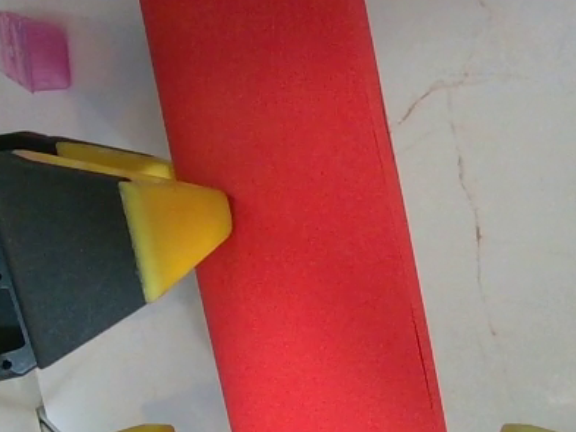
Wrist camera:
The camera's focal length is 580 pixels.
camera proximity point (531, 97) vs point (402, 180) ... point (531, 97)
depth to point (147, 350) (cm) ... 33.9
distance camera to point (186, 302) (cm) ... 27.8
